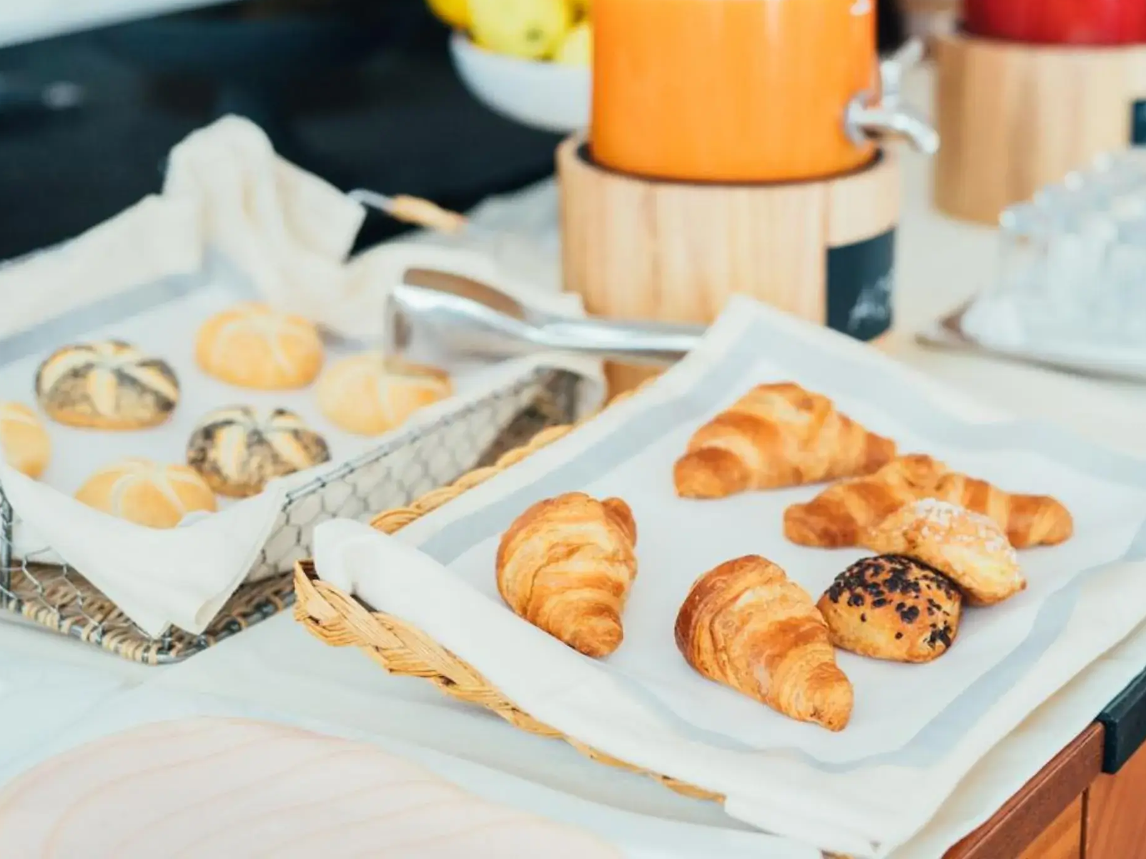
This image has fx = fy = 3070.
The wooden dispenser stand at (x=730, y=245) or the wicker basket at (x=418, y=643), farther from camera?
The wooden dispenser stand.

